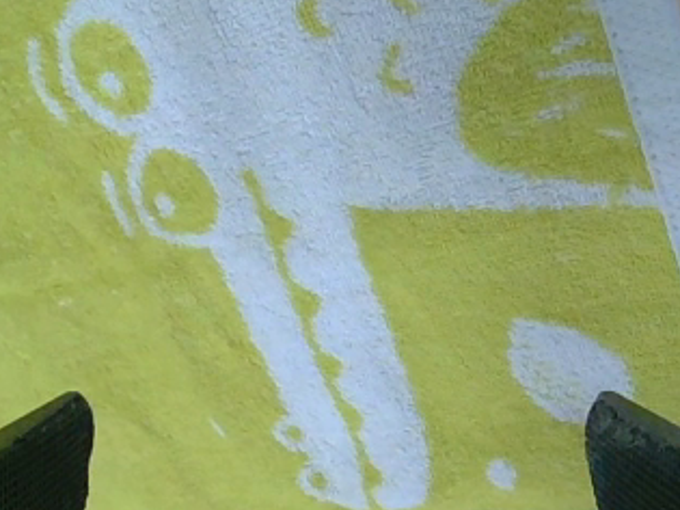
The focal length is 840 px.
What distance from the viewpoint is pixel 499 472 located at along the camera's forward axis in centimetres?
24.5

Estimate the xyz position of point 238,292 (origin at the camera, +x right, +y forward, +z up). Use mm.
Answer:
(-30, 245, -11)

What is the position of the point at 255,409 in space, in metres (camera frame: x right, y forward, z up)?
(-0.027, 0.272, -0.051)

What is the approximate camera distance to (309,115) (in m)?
0.203

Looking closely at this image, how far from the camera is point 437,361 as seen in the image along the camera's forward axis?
0.231m

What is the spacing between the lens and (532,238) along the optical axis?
19.9cm

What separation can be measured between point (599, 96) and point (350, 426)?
5.15 inches

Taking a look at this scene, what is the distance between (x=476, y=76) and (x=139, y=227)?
0.373 ft

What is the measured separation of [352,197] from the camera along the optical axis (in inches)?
8.31

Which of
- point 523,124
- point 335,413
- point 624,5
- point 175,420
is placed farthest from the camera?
point 175,420

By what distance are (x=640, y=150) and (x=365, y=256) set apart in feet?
0.245

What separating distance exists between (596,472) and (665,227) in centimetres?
6.6

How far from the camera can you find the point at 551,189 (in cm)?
19.0

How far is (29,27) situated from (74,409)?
0.125 metres

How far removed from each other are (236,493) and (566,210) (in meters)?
0.174

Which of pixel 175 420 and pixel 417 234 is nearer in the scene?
pixel 417 234

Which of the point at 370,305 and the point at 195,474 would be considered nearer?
the point at 370,305

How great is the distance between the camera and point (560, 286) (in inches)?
7.99

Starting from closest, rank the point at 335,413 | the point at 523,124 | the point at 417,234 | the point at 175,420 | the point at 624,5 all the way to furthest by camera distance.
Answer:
the point at 624,5 < the point at 523,124 < the point at 417,234 < the point at 335,413 < the point at 175,420

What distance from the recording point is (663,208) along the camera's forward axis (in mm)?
181

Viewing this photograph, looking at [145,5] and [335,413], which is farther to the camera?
[335,413]

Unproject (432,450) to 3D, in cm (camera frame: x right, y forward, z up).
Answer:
(2.8, 25.0, -5.9)

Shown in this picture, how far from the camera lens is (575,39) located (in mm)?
169
